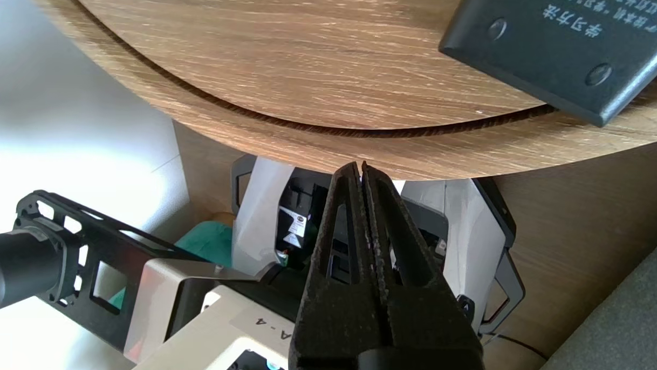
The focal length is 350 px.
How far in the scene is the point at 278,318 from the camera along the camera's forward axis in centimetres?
39.2

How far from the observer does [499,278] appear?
0.609m

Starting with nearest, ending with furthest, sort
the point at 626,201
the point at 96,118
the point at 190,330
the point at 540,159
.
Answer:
the point at 540,159, the point at 190,330, the point at 626,201, the point at 96,118

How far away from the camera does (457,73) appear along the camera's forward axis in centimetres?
11.9

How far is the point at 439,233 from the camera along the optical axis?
1.838ft

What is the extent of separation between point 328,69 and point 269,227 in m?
0.654

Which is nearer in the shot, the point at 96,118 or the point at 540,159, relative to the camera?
the point at 540,159

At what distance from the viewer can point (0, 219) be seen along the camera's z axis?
720 mm

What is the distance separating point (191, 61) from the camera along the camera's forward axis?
0.164 metres

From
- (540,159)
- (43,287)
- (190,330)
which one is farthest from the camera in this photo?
(43,287)

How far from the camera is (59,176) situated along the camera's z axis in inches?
31.74

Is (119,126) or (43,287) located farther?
(119,126)

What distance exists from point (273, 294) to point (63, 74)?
2.309 feet

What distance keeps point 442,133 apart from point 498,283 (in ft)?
2.044

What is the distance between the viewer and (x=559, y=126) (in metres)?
0.110

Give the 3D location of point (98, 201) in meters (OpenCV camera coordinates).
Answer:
(-0.625, 0.045, 0.924)

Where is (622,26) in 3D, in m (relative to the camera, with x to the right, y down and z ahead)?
(0.072, -0.039, 0.085)

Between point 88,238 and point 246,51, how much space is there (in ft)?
1.408

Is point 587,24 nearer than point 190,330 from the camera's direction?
Yes

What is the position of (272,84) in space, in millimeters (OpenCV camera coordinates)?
(-24, -44, 150)

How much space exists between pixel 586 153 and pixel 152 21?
7.24 inches

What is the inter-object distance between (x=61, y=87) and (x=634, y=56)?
37.43 inches

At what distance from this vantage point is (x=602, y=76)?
0.091m
